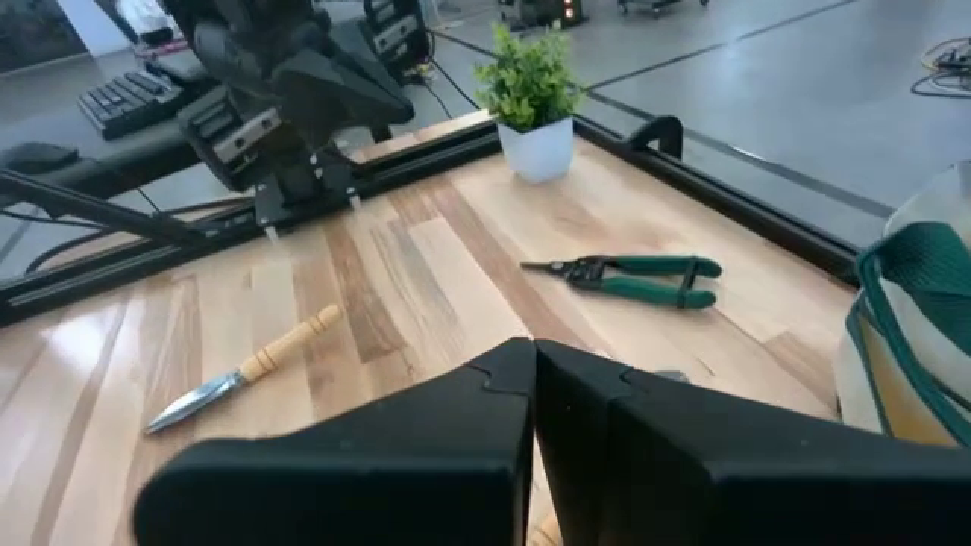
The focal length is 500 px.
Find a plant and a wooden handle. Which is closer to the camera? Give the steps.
Plant: at (531, 96), depth ≈ 51.4 cm
Wooden handle: at (264, 361), depth ≈ 40.1 cm
Compare the depths: 40.1 < 51.4
Closer: wooden handle
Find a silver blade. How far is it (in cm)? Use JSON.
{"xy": [217, 387], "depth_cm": 38.9}
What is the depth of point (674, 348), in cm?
35.3
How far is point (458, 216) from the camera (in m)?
0.554
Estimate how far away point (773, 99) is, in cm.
255.2
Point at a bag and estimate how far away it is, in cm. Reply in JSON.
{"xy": [905, 348], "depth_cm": 18.8}
